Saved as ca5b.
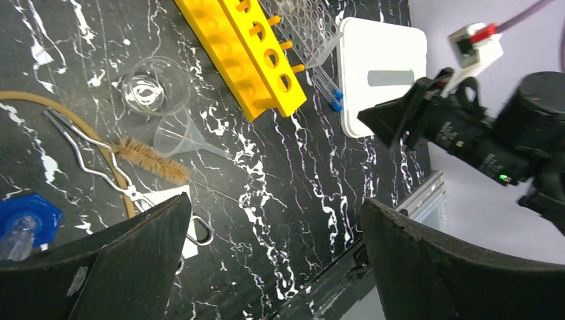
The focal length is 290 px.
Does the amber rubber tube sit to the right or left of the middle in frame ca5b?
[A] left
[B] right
[A]
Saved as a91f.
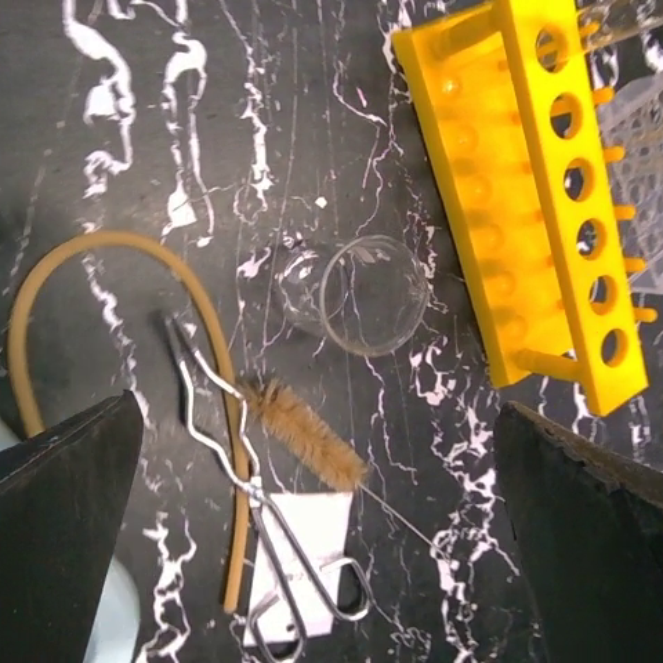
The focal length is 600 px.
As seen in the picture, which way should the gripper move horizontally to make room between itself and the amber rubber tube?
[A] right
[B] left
[A]
